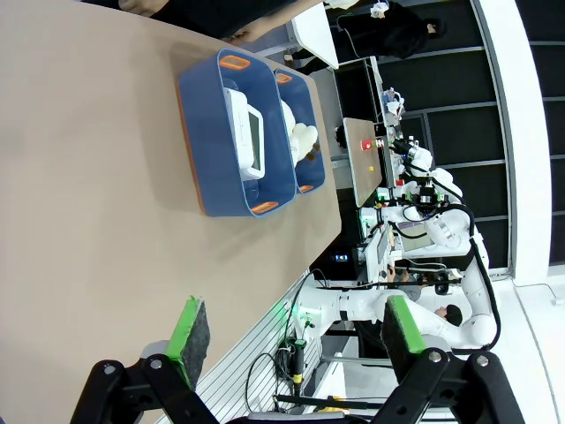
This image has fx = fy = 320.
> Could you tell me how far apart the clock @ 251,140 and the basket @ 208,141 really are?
~78 millimeters
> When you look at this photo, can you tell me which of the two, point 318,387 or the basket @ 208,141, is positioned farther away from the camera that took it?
point 318,387
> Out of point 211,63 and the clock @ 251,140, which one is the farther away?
the clock @ 251,140
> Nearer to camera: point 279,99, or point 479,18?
point 279,99
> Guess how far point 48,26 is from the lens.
~263 millimeters
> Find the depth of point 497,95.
~3260 millimeters
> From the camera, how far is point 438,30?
~2250 millimeters
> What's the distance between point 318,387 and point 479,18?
~4459 millimeters
